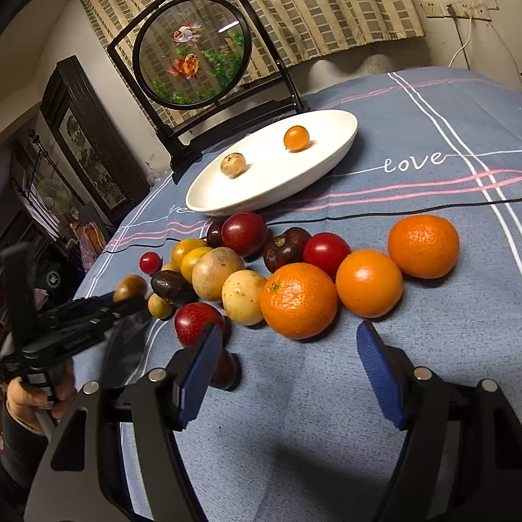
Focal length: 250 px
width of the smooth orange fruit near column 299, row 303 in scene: 4 cm.
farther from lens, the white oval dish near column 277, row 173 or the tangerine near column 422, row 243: The white oval dish.
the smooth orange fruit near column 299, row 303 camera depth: 13 cm.
